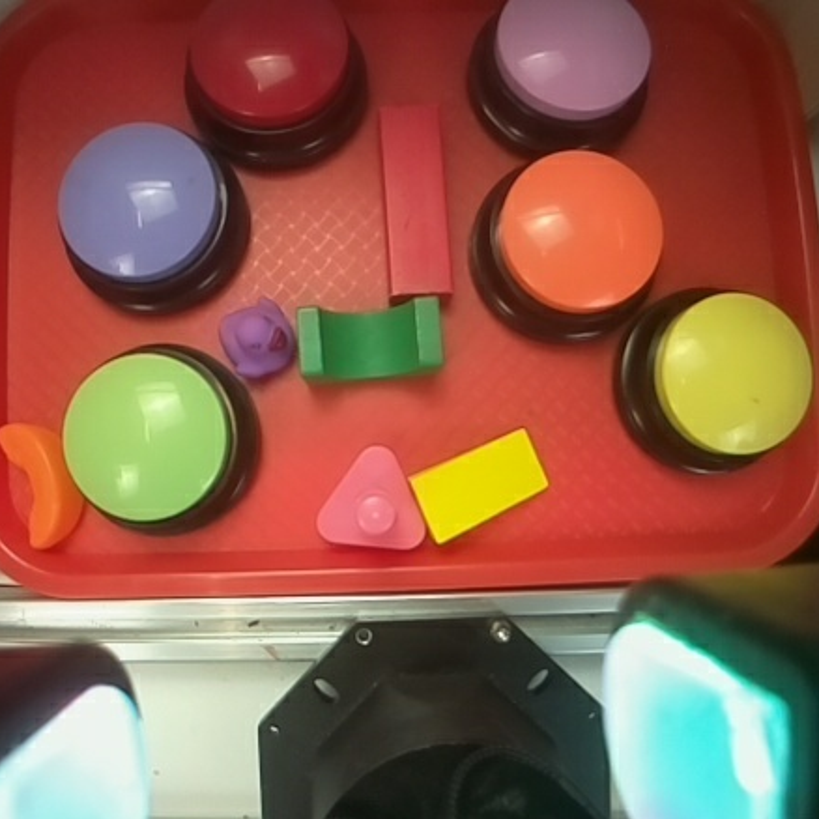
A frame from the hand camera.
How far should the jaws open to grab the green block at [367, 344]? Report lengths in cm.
3.1 centimeters.

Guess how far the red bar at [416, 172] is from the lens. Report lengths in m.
0.282 meters.

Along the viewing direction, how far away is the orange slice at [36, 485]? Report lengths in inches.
10.7 inches.

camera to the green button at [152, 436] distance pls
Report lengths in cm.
25.5 centimeters.

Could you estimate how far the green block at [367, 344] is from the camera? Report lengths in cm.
28.1 centimeters.

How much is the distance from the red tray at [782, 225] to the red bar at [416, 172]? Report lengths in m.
0.188 meters.

